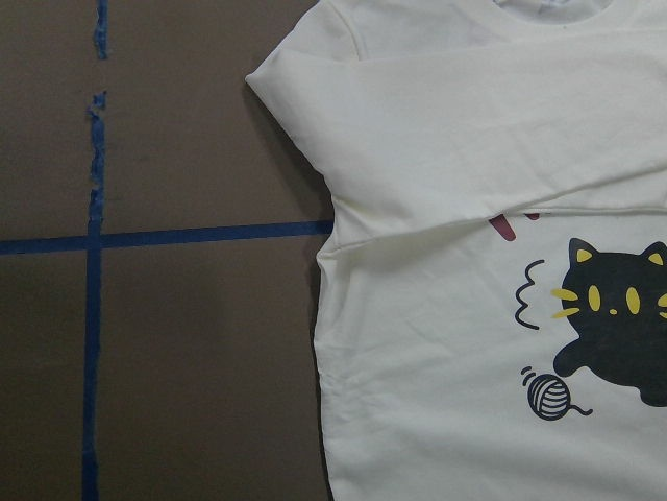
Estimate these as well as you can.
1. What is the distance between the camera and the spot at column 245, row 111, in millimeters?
around 368 millimeters
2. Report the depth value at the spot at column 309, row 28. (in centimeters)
around 39.1 centimeters
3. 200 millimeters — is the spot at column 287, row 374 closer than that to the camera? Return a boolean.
false
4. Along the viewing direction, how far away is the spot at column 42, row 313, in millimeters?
around 319 millimeters
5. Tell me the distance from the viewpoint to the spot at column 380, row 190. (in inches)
around 14.1 inches
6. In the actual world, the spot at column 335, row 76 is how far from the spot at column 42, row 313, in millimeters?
around 271 millimeters
